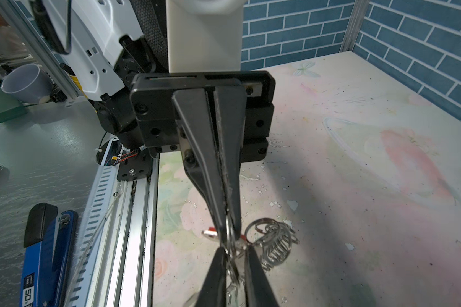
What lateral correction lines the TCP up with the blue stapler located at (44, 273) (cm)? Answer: left: 27.5cm
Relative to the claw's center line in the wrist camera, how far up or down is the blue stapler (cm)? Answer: down: 18.8cm
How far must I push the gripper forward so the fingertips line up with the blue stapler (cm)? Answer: 10.3cm
